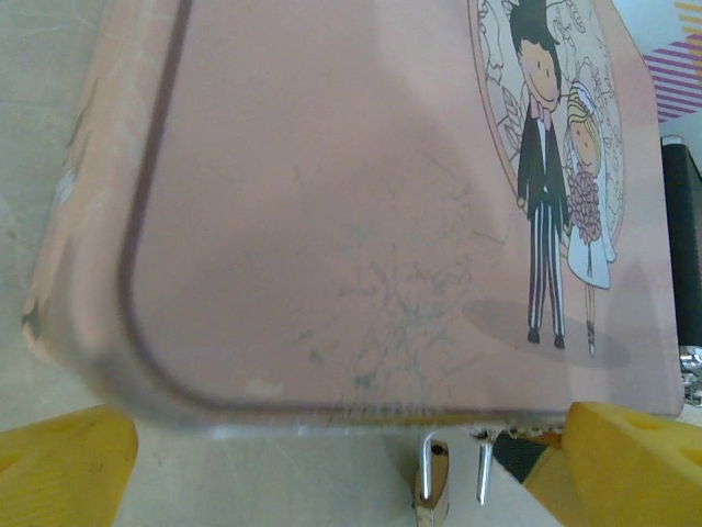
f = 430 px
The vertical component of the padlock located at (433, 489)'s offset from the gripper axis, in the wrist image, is 92 millimetres down.
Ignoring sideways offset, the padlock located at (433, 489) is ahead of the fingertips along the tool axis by 53 millimetres.
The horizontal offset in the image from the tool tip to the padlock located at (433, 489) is 37 millimetres right.
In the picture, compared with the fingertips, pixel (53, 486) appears lower.
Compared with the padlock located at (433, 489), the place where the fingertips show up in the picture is higher.
